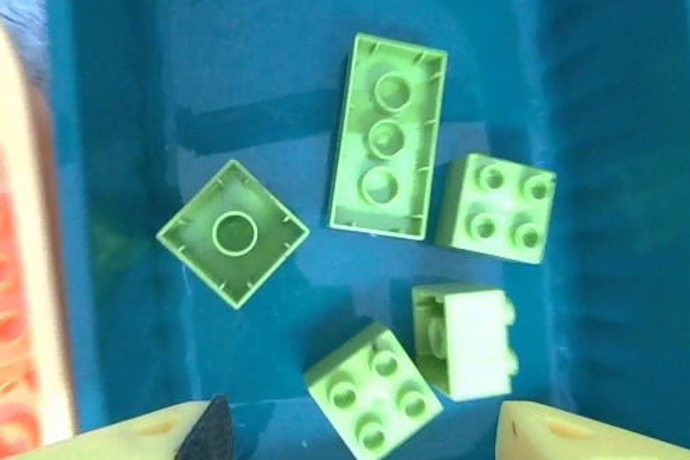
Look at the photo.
If the arm picks up objects in order from the right of the image to the left, which does it grab first, the lime green square plastic brick located at (233, 234) or the lime green rectangular plastic brick located at (397, 79)?
The lime green rectangular plastic brick.
Keeping the lime green rectangular plastic brick located at (397, 79) visible while masking the lime green square plastic brick located at (233, 234), from which side of the image should a card slide in: right or left?
Left.
Sorting by position in the frame with the lowest in the image listed first, which of the lime green rectangular plastic brick located at (397, 79) or the lime green square plastic brick located at (233, 234) comes first?
The lime green square plastic brick.
